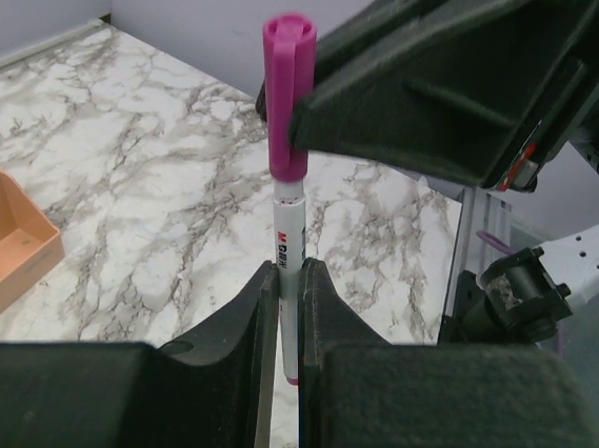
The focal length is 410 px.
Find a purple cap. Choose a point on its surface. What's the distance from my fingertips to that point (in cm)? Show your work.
Where the fingertips would meet: pixel (291, 270), depth ≈ 14.9 cm
Purple cap: pixel (290, 34), depth ≈ 9.3 cm
Ahead = object depth − fingertip depth = 9.3 − 14.9 = -5.6 cm
Right of the fingertips ≈ 0.2 cm
Down from the fingertips ≈ -6.0 cm
Straight-line distance = √(ahead² + right² + down²) = √((-5.6)² + 0.2² + (-6.0)²) = 8.2 cm
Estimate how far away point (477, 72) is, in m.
0.121
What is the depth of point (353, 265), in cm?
55.1
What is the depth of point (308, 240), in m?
0.556
